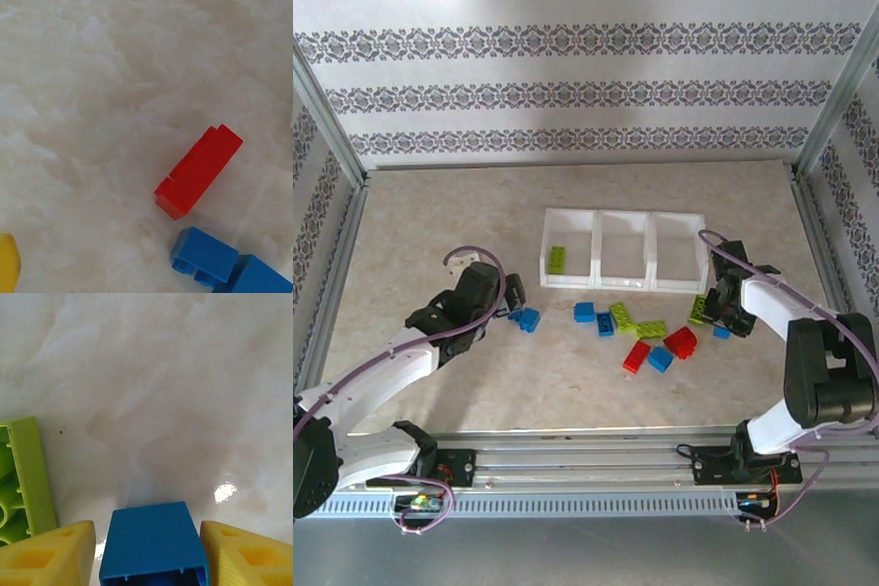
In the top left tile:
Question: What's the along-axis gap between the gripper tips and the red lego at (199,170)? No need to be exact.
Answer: 11 centimetres

